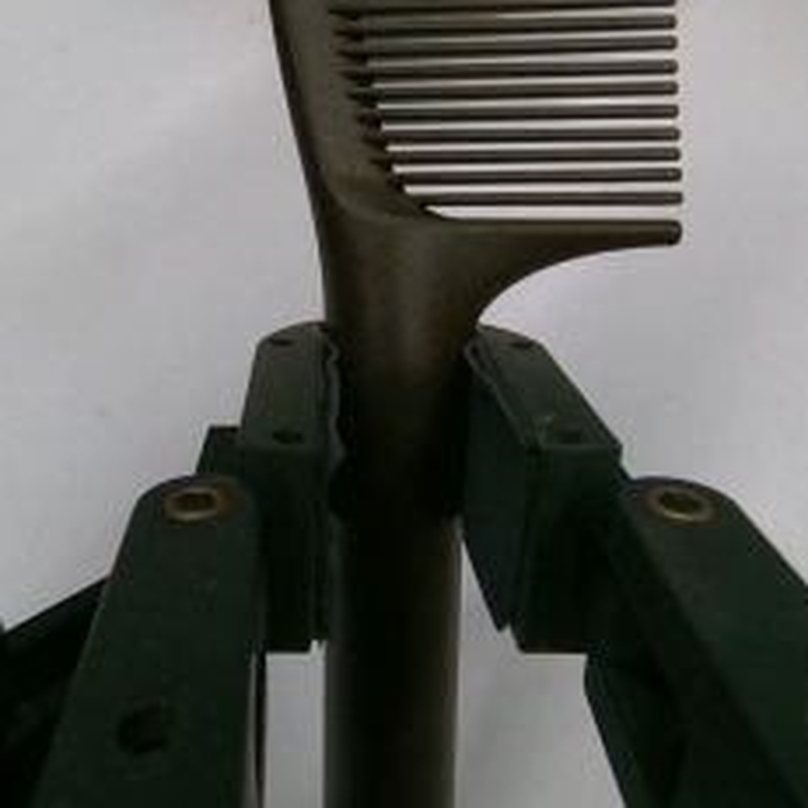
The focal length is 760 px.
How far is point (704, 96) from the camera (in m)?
0.24
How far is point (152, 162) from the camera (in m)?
0.22
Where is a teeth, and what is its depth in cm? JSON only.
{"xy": [508, 64], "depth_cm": 9.8}
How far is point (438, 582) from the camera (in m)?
0.10
